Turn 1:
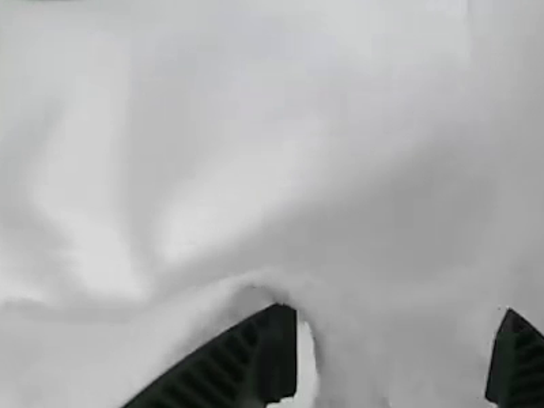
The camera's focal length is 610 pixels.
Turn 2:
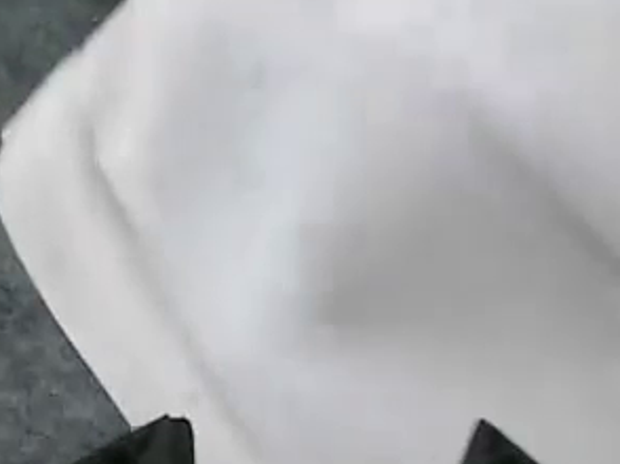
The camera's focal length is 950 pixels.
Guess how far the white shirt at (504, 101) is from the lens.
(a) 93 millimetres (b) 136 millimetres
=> (b) 136 millimetres
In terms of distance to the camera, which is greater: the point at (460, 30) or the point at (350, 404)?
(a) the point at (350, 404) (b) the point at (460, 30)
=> (a) the point at (350, 404)
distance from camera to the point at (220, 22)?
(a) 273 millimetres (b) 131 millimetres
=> (b) 131 millimetres
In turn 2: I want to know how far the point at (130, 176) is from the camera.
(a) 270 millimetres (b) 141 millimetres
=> (b) 141 millimetres
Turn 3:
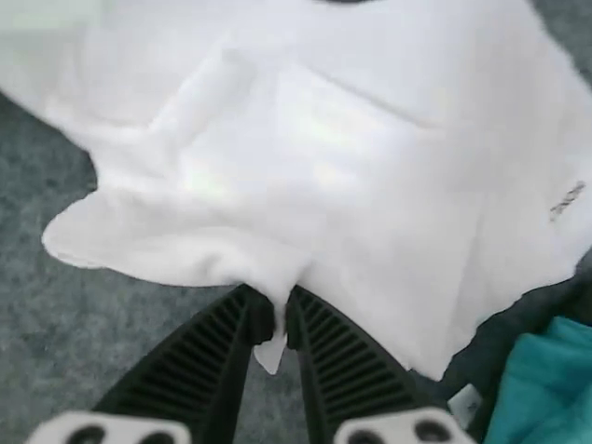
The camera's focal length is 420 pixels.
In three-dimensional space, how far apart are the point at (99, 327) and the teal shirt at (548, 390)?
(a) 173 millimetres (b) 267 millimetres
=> (a) 173 millimetres
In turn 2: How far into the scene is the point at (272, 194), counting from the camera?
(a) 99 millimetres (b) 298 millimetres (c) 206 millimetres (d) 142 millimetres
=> (d) 142 millimetres
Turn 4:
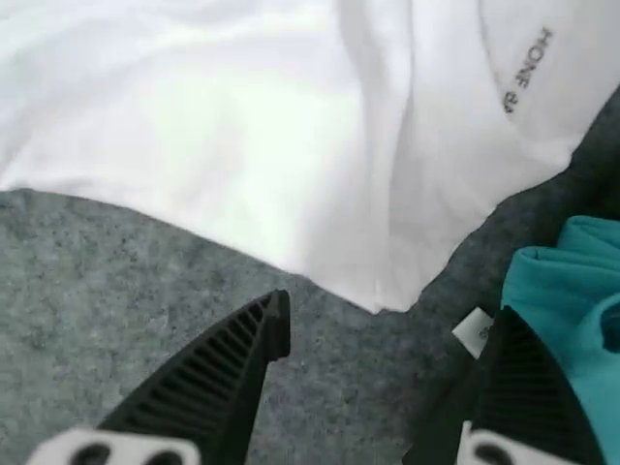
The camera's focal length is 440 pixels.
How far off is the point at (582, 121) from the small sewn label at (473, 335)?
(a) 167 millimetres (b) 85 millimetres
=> (b) 85 millimetres
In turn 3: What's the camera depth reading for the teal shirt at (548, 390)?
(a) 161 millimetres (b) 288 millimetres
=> (a) 161 millimetres
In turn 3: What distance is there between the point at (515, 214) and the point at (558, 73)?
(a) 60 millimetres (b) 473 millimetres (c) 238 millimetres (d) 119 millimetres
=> (a) 60 millimetres
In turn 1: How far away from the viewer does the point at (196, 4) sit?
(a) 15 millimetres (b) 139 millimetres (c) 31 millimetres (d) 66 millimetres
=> (b) 139 millimetres
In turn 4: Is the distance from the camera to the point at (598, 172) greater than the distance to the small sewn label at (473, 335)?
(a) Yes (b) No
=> (b) No
